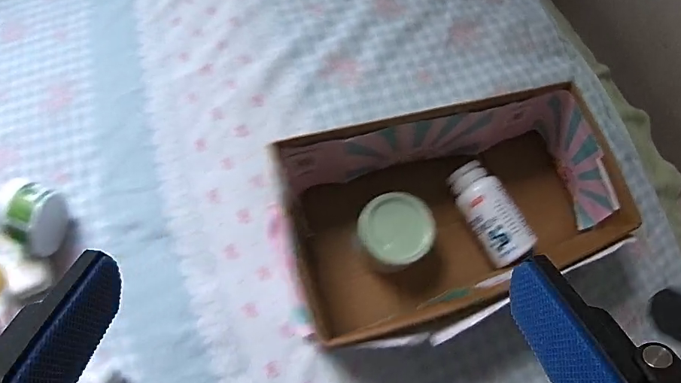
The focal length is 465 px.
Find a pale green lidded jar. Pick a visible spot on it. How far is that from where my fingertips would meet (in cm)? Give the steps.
Where the fingertips would meet: at (314, 246), depth ≈ 13.1 cm
Pale green lidded jar: at (397, 231), depth ≈ 40.7 cm
Forward = object depth - fingertip depth = 40.7 - 13.1 = 27.6 cm
Right of the fingertips ≈ 7.3 cm
Down from the fingertips ≈ 6.0 cm
Straight-line distance = √(forward² + right² + down²) = √(27.6² + 7.3² + 6.0²) = 29.2 cm
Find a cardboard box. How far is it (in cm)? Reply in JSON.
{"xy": [614, 231], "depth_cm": 36.1}
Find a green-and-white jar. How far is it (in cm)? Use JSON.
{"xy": [36, 216], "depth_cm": 38.0}
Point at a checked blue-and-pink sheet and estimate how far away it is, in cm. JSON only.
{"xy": [204, 41], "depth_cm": 55.7}
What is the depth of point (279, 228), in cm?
45.0
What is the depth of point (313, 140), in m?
0.392
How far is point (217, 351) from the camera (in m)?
0.388
